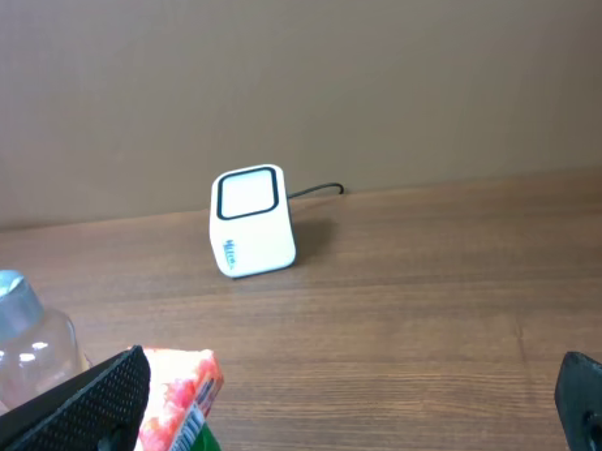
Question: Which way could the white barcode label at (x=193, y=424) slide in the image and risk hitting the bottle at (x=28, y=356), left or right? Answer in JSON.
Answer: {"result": "left"}

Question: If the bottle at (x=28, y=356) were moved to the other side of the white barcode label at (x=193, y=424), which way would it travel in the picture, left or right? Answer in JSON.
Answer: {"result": "right"}

